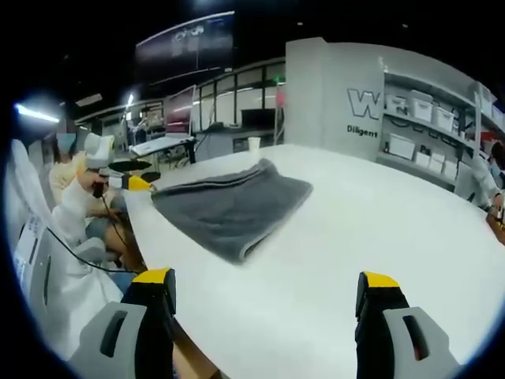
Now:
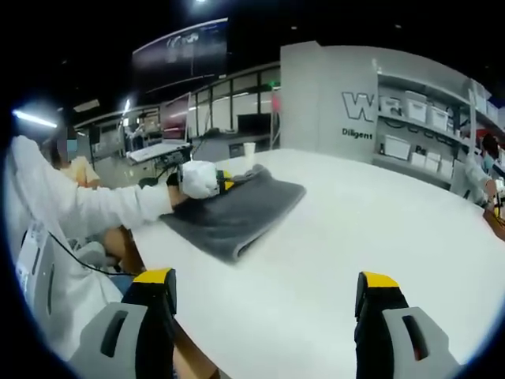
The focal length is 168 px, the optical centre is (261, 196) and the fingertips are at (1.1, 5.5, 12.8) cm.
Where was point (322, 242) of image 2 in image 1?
[329, 242]
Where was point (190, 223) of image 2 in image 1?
[193, 220]
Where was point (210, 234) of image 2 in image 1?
[214, 232]
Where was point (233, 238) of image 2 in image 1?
[240, 237]
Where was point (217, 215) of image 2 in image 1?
[222, 212]
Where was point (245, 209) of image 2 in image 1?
[250, 206]
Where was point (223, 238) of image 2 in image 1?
[229, 236]
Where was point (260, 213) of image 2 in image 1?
[267, 211]
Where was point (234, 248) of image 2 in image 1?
[241, 248]
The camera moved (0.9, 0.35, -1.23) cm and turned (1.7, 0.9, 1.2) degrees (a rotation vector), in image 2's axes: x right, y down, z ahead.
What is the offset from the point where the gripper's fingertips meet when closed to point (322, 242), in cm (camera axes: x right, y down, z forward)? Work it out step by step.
In image 1: (329, 242)
Lens distortion: small
With the camera's turn undone = (329, 242) rotated by (-1.7, -0.9, -1.2) degrees = (328, 246)
Disparity in x = 328 - 322 = 6 px, too small to triangulate
Estimated depth ~ 29.8 cm
Right of the camera ~ 11.6 cm
Down from the camera ~ 8.9 cm
Offset = (right, down, depth) - fingertips = (11.6, 8.9, 29.8) - (1.1, 5.5, 12.8) = (10.5, 3.4, 17.0) cm
Between the fingers? no
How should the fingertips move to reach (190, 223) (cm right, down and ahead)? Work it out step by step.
In image 1: (193, 220)
Lens distortion: small
With the camera's turn undone = (193, 220) rotated by (-1.7, -0.9, -1.2) degrees = (190, 227)
Disparity in y = 227 - 223 = 4 px, too small to triangulate
Estimated depth ~ 33.0 cm
Right of the camera ~ -15.1 cm
Down from the camera ~ 5.9 cm
Offset = (right, down, depth) - fingertips = (-15.1, 5.9, 33.0) - (1.1, 5.5, 12.8) = (-16.2, 0.4, 20.2) cm
Between the fingers? no
